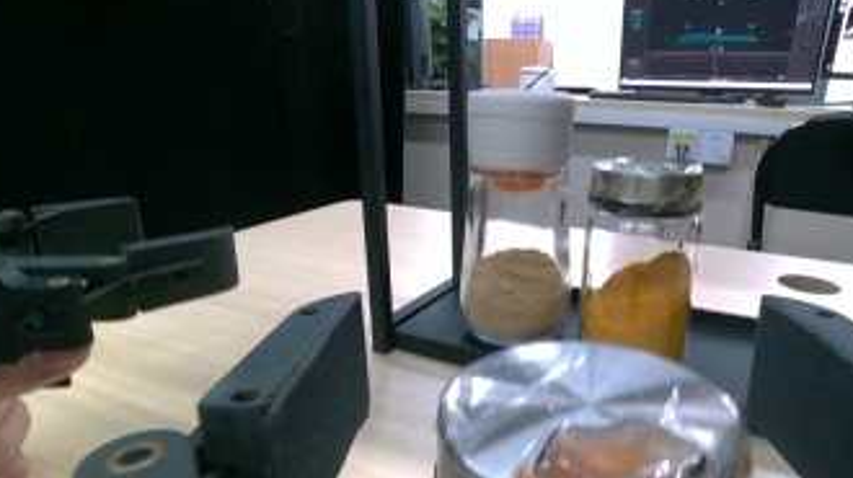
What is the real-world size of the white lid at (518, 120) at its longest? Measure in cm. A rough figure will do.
5 cm
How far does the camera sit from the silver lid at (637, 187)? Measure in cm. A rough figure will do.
26 cm
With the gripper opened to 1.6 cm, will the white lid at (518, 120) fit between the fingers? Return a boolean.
False
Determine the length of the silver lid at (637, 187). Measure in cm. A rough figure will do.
5 cm
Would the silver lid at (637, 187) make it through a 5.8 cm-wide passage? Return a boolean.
True
